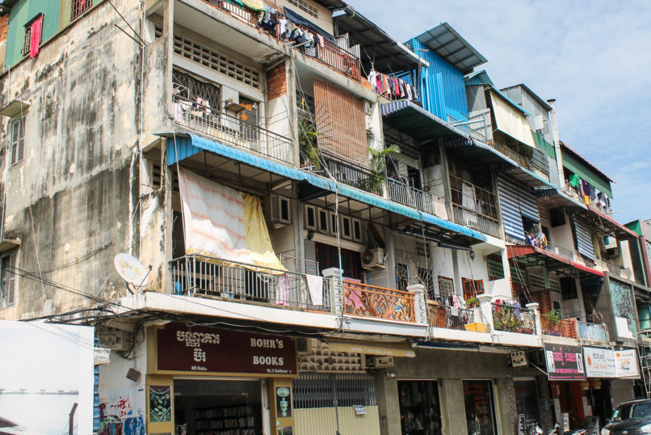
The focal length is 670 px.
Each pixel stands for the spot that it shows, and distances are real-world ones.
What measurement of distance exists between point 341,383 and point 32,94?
11351 millimetres

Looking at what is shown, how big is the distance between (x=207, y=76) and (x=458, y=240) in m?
10.8

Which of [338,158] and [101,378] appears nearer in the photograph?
[101,378]

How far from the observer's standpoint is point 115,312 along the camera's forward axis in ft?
41.5

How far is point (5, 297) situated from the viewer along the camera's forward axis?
56.4 feet

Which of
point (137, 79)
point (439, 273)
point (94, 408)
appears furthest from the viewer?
point (439, 273)

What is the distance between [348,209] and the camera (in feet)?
61.9

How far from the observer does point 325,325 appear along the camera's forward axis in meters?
15.2

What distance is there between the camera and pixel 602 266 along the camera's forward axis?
111 ft

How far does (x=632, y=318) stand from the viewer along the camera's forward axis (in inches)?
1270

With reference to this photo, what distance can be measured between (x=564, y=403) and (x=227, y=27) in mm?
21265

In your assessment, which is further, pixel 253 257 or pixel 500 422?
pixel 500 422

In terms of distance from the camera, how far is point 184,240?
551 inches

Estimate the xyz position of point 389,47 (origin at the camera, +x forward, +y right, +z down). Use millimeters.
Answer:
(23117, 2232, -5906)

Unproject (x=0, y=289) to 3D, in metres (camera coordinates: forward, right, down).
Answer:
(17.47, -8.38, 1.84)

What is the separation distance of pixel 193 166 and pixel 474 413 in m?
13.5

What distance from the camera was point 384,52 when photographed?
23.5m

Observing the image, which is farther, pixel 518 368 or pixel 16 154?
pixel 518 368

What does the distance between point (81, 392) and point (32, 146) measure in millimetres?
8868

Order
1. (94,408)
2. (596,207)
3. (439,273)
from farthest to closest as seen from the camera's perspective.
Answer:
(596,207) → (439,273) → (94,408)

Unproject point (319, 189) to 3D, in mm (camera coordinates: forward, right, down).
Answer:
(16600, -148, -691)

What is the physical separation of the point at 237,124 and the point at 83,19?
485 cm

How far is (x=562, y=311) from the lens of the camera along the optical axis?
30.2 meters
